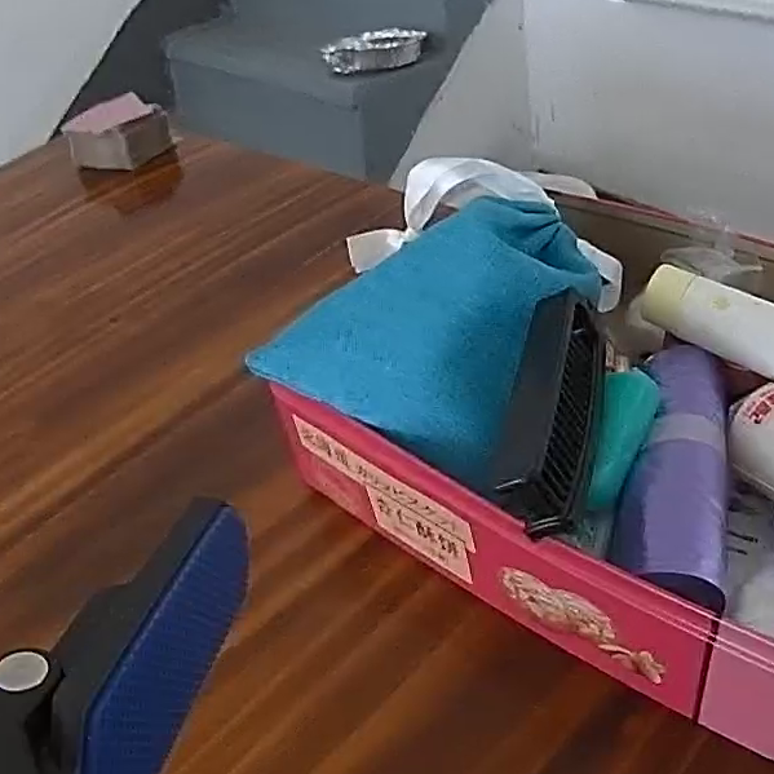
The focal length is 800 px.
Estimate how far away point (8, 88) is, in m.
1.637
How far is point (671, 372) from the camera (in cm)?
28.2
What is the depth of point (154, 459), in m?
0.348
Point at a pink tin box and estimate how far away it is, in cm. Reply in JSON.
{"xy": [523, 574], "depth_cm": 23.8}
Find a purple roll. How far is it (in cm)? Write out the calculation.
Location: (673, 480)
Edge pixels: (630, 475), (730, 481)
Span in pixels = √((730 - 630)² + (481 - 475)²) = 100 px
True span ≈ 3.1 cm
Depth = focal length · true span / span in pixels = 800 · 3.1 / 100 = 24.8 cm
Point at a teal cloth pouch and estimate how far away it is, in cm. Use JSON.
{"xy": [432, 336], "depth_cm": 27.3}
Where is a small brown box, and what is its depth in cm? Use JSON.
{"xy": [120, 129], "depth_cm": 65.0}
